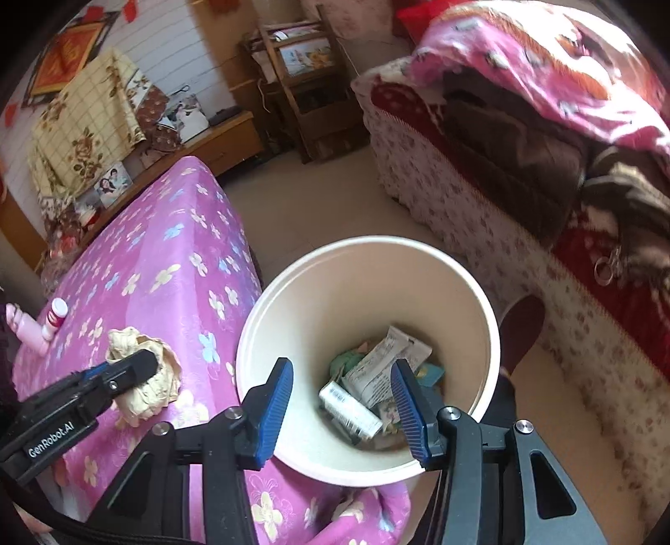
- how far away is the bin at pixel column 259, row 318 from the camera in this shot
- around 28.6 centimetres
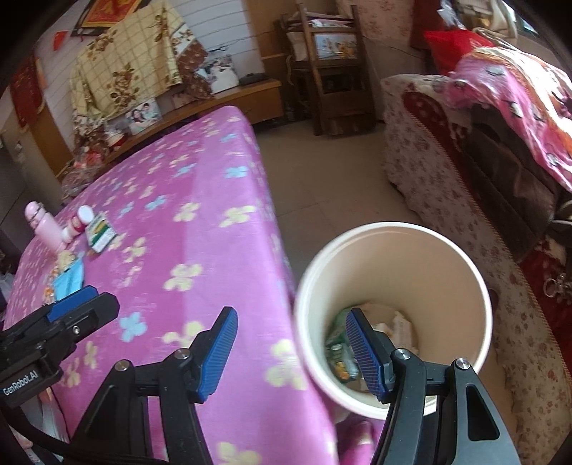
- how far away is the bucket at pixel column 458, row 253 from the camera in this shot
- around 24.7 centimetres
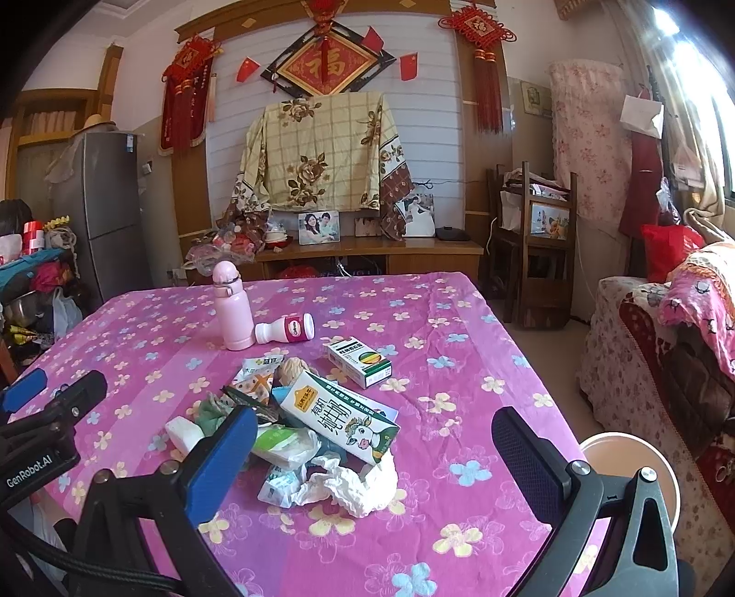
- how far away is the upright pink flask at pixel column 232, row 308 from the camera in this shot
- around 46.7 centimetres
